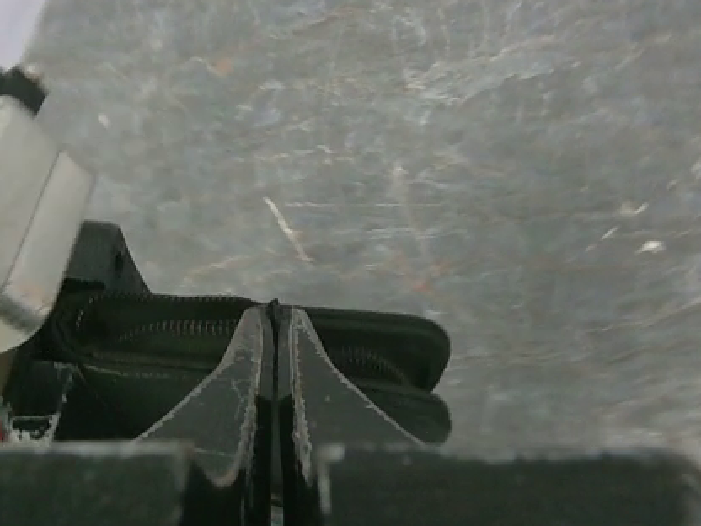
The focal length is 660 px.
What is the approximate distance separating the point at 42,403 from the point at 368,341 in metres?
0.079

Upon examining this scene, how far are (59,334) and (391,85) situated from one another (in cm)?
36.6

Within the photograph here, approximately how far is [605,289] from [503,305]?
0.057m

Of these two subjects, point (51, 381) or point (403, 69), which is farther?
point (403, 69)

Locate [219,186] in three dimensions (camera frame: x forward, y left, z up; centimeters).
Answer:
(50.6, 10.2, 6.0)

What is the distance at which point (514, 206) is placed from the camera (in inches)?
16.49

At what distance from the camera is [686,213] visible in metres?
0.382

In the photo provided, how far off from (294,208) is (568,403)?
0.222m

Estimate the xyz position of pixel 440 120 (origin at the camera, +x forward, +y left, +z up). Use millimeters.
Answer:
(452, -61, 97)

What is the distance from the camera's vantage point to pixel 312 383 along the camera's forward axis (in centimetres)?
10.0

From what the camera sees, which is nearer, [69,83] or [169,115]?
[169,115]

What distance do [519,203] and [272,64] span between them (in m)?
0.230

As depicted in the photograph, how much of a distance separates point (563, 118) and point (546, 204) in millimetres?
57

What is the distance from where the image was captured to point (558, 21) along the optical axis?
1.439 feet

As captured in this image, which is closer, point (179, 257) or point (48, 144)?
point (48, 144)

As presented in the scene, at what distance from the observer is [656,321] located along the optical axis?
374 mm

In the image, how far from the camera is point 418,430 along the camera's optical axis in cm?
16.9

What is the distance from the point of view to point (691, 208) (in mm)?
382

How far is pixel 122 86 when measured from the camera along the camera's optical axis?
22.75 inches

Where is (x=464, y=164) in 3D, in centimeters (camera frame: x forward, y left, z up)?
(43.8, -7.4, 6.5)

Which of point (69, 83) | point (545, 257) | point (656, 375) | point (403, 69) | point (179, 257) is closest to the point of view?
point (656, 375)

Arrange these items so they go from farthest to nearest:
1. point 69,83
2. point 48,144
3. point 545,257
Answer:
point 69,83 > point 545,257 > point 48,144

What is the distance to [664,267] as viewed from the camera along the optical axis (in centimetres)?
38.0
